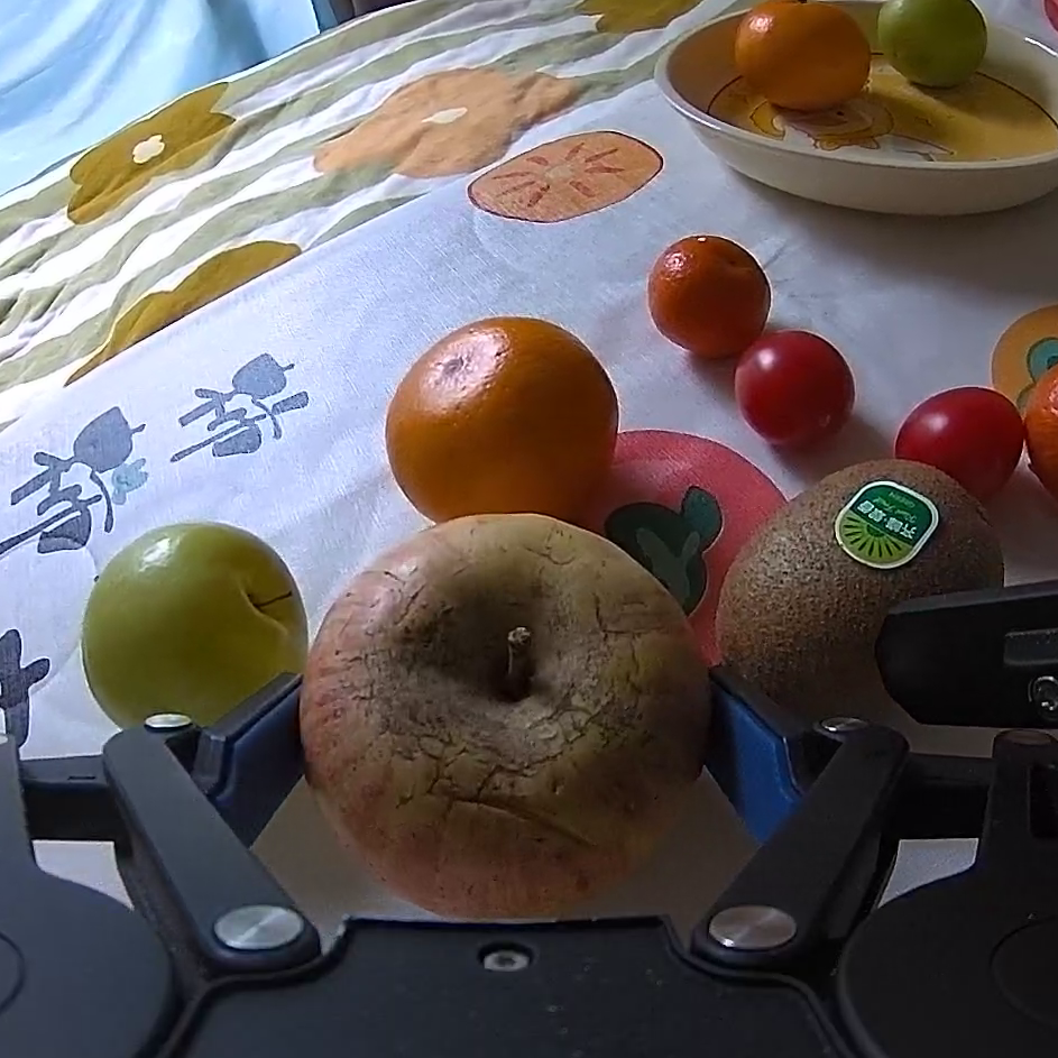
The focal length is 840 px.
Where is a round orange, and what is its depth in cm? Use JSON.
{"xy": [505, 421], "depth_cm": 19.3}
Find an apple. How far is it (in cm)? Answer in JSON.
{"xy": [505, 689], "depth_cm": 12.4}
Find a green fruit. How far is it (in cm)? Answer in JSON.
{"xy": [193, 618], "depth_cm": 17.0}
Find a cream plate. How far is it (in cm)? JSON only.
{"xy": [959, 137], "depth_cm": 29.4}
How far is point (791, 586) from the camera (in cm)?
15.2
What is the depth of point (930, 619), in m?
0.106
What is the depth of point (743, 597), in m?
0.159
